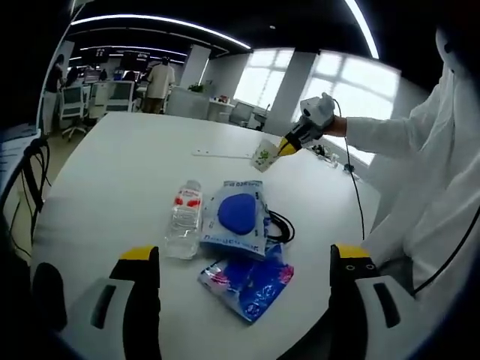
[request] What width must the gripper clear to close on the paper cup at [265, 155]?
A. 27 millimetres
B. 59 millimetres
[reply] B. 59 millimetres
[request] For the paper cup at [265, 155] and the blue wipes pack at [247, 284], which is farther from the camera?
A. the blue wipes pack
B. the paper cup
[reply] B. the paper cup
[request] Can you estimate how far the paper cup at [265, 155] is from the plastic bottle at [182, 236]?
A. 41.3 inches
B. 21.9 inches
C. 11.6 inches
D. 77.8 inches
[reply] C. 11.6 inches
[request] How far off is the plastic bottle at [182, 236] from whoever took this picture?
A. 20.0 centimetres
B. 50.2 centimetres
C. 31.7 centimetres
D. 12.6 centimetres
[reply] A. 20.0 centimetres
